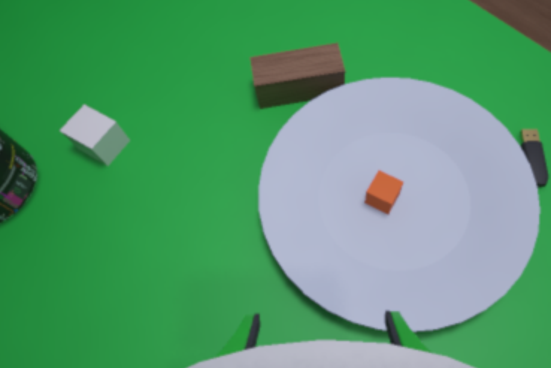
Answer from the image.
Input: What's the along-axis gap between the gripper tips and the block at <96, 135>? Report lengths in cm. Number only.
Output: 22.2
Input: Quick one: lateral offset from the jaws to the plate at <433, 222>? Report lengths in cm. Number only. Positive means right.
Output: +8.2
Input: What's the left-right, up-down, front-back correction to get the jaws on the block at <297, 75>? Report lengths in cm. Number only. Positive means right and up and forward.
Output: [-1.6, +7.0, +24.6]
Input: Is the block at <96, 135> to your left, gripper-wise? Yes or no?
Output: Yes.
